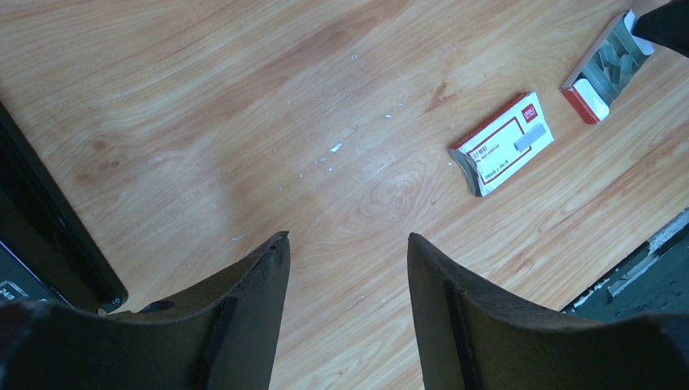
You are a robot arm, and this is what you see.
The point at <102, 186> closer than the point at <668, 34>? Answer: yes
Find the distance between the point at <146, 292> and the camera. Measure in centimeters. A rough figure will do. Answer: 20
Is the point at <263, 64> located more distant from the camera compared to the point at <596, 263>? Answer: no
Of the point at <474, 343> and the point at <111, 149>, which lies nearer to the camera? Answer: point at <474, 343>
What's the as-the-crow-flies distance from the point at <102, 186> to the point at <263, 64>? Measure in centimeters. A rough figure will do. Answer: 11
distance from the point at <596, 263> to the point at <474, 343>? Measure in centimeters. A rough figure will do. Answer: 28
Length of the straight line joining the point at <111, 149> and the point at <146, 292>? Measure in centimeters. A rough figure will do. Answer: 8
